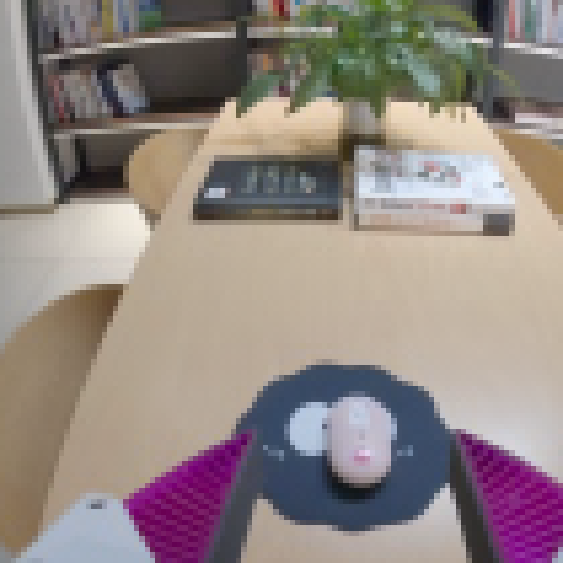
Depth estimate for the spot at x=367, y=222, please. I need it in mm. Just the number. 743
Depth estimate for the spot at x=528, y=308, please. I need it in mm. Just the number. 585
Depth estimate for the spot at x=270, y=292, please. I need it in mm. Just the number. 642
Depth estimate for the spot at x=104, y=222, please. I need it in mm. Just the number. 2299
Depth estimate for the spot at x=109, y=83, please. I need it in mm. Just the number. 2124
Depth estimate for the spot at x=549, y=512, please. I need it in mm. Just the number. 94
